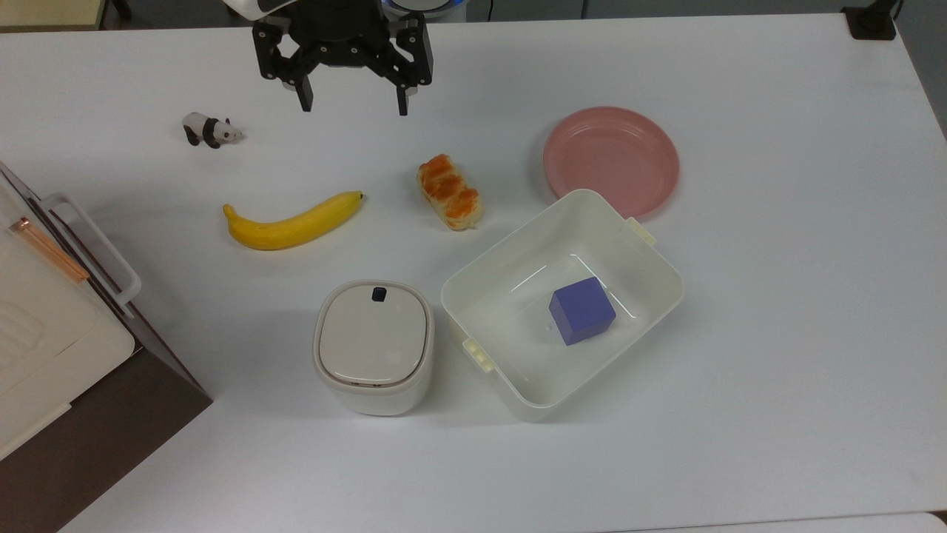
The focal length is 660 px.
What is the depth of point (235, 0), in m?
0.434
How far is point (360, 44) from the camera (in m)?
0.553
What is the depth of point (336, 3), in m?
0.487
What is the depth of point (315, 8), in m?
0.490
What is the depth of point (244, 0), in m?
0.432
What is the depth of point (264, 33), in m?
0.546
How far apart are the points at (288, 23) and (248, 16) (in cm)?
11.3
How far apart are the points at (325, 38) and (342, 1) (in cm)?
3.9
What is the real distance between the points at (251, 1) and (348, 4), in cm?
8.0
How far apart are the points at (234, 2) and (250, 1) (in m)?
0.012
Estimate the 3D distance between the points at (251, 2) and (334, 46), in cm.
12.5
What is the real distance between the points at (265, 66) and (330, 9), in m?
0.118
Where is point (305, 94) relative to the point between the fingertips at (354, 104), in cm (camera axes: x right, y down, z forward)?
-4.3, -0.5, -1.7
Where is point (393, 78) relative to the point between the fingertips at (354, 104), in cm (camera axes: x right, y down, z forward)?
4.4, -1.0, -5.0
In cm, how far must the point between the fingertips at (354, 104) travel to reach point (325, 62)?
6.9
